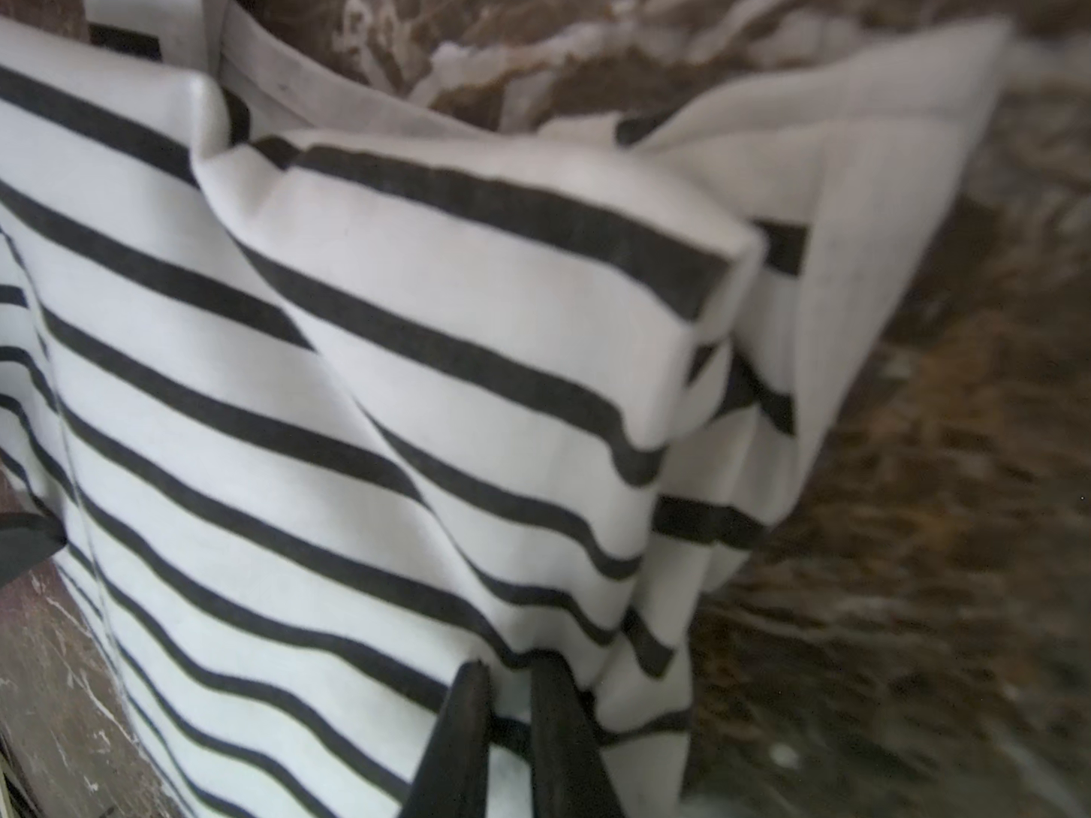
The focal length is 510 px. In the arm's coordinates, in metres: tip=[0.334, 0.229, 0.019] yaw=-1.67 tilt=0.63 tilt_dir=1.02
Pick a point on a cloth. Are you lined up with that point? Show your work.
Cloth: at (409, 387)
Spot straight below the gripper: (506, 686)
Offset right in the picture ≈ -0.009 m
Offset up in the picture ≈ 0.054 m
Picture right, in the arm's axes = (cos(yaw), sin(yaw)) = (cos(-1.67), sin(-1.67)) = (-0.099, -0.995)
Picture up, in the arm's axes = (-sin(yaw), cos(yaw)) = (0.995, -0.099)
Move = offset right × picture right + offset up × picture up = -0.009 × (-0.099, -0.995) + 0.054 × (0.995, -0.099) = (0.055, 0.004) m
New position = tip + move = (0.334, 0.229) + (0.055, 0.004) = (0.389, 0.233) m
Length of the move = √(0.055² + 0.004²) = 0.055 m
Lined up (within 0.02 m)? 0.055 ≥ 0.02, so no
